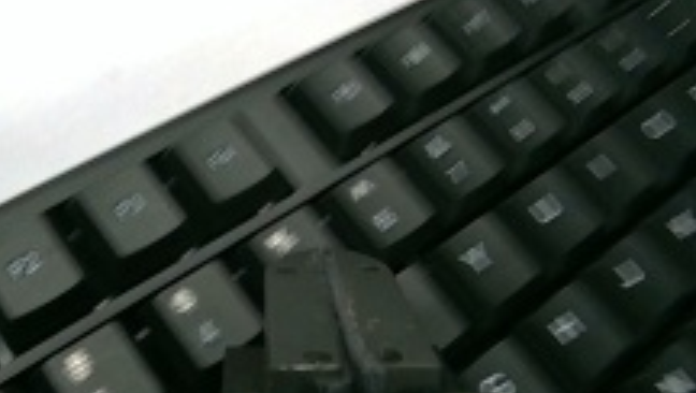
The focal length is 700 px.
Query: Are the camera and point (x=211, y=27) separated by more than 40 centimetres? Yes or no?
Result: No
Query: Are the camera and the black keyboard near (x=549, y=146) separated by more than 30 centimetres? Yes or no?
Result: No
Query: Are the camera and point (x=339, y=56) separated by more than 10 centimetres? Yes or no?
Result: Yes
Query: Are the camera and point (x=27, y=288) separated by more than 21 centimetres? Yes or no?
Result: No
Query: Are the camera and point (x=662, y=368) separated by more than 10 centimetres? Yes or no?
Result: Yes
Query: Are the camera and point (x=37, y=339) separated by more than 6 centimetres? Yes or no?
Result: Yes
